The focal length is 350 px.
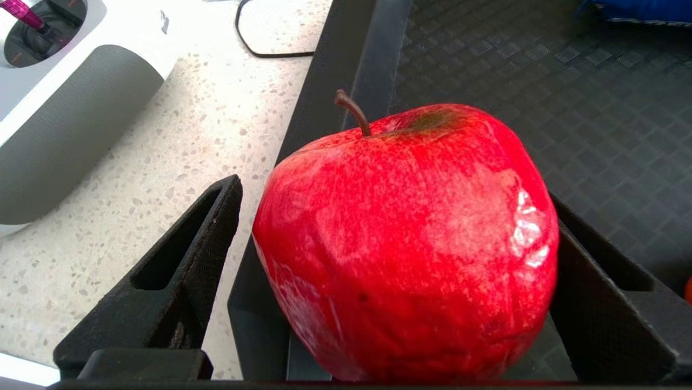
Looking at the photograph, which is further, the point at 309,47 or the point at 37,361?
the point at 309,47

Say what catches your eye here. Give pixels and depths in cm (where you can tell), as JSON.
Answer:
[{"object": "dark tray", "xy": [594, 108], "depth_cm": 17.9}, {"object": "red apple", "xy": [406, 244]}, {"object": "speckled bench", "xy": [216, 135], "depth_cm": 22.6}]

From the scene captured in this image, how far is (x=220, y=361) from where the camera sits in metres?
0.164

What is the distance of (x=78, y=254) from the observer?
198mm

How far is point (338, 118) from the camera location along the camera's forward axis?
16.1 cm

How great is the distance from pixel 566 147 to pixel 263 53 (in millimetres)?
197

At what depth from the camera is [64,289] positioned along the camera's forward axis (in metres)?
0.189

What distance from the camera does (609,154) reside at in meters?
0.169

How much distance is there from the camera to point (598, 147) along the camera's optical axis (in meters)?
0.171

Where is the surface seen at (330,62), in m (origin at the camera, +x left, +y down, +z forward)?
(0.009, -0.065, 0.178)

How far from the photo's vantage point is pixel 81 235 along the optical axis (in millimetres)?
204

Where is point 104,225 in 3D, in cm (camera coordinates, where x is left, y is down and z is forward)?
(14.3, 2.0, 20.6)

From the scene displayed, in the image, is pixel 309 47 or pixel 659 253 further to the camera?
pixel 309 47

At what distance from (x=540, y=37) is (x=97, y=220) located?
0.278 m

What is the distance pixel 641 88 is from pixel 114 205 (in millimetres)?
298

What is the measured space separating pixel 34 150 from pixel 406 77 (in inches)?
7.90

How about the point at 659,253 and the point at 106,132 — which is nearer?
the point at 659,253

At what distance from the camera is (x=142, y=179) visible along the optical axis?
0.716 ft
